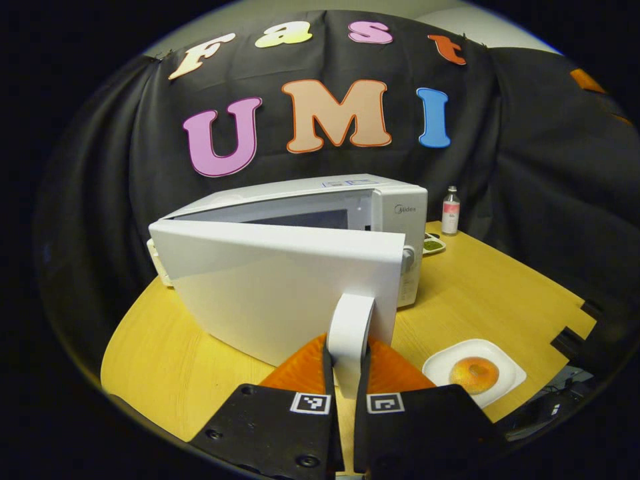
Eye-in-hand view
Query: How long would a straight line from the little sauce dish at 434,245 to the door handle at 350,333 be? Don't use digits.
Result: Fifty-five centimetres
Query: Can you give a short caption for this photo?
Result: A robot gripper holds the handle of a partly open white microwave on a wooden table, with colourful letters on a black curtain behind.
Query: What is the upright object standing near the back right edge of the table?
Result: A small bottle
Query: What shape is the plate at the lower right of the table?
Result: It is roughly square with rounded corners.
